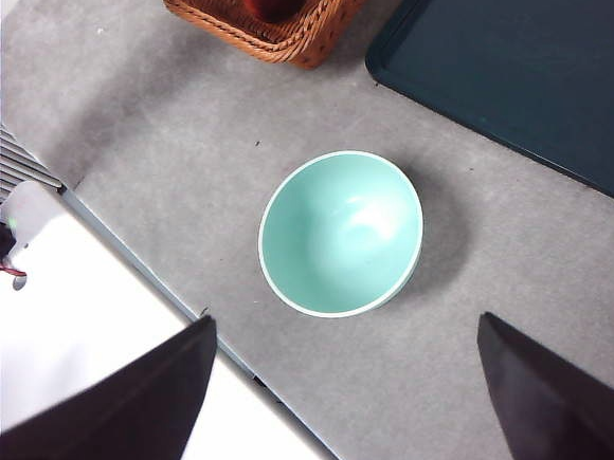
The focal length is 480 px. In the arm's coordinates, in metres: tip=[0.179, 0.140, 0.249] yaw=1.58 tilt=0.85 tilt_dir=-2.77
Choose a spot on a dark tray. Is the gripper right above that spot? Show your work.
Dark tray: at (540, 63)
Spot straight below the gripper: (471, 388)
Error right in the picture ≈ 0.075 m
Error up in the picture ≈ 0.235 m
Picture right, in the arm's axes = (cos(yaw), sin(yaw)) = (cos(1.58), sin(1.58)) = (-0.009, 1.000)
Picture up, in the arm's axes = (-sin(yaw), cos(yaw)) = (-1.000, -0.009)
Move = error right × picture right + error up × picture up = 0.075 × (-0.009, 1.000) + 0.235 × (-1.000, -0.009) = (-0.236, 0.073) m
Target = tip + move = (0.179, 0.140) + (-0.236, 0.073) = (-0.057, 0.213) m
Length of the move = √((-0.236)² + 0.073²) = 0.247 m
Lined up (within 0.02 m)? 0.247 ≥ 0.02, so no
